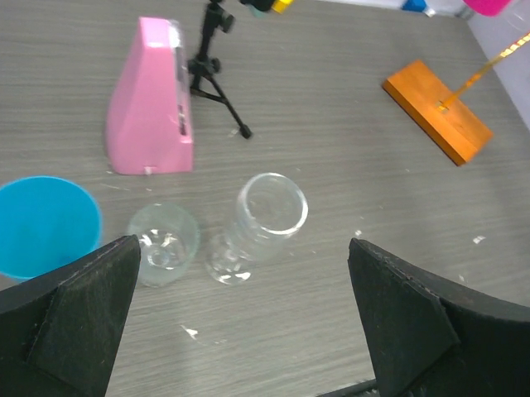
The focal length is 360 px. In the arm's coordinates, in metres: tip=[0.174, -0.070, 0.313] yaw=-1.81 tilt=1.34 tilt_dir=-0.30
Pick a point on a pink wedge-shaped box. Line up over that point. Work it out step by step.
Pink wedge-shaped box: pixel (147, 127)
Where the gripper would land: (174, 328)
Error right in the picture ≈ -0.057 m
Error up in the picture ≈ 0.203 m
Picture right, in the arm's axes = (cos(yaw), sin(yaw)) = (cos(-1.81), sin(-1.81)) = (-0.237, -0.972)
Picture up, in the arm's axes = (-sin(yaw), cos(yaw)) = (0.972, -0.237)
Move = error right × picture right + error up × picture up = -0.057 × (-0.237, -0.972) + 0.203 × (0.972, -0.237) = (0.211, 0.007) m
Target = tip + move = (0.174, -0.070) + (0.211, 0.007) = (0.385, -0.063) m
Distance to move = √(0.211² + 0.007²) = 0.211 m
Lined up before the move (within 0.02 m)? 0.211 ≥ 0.02, so no
